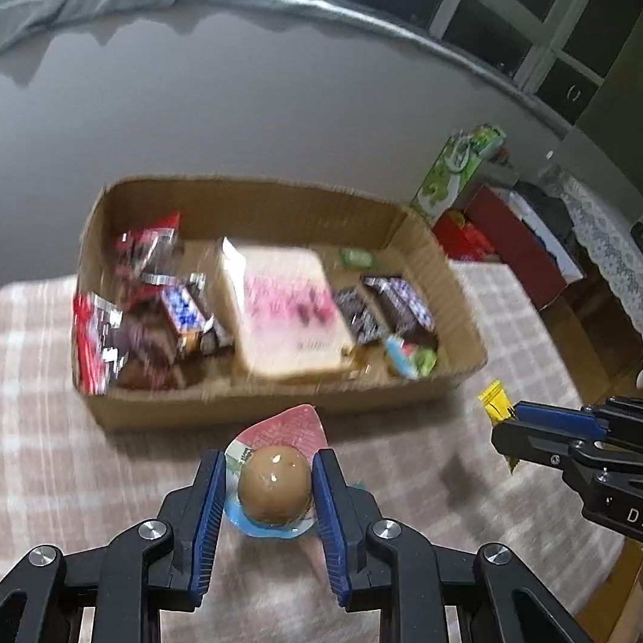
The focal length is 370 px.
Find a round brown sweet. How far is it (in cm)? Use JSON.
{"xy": [274, 475], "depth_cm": 11.4}
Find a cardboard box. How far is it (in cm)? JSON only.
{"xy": [264, 212], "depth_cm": 28.3}
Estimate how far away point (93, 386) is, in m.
0.155
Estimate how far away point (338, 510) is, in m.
0.088
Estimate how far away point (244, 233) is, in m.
0.296
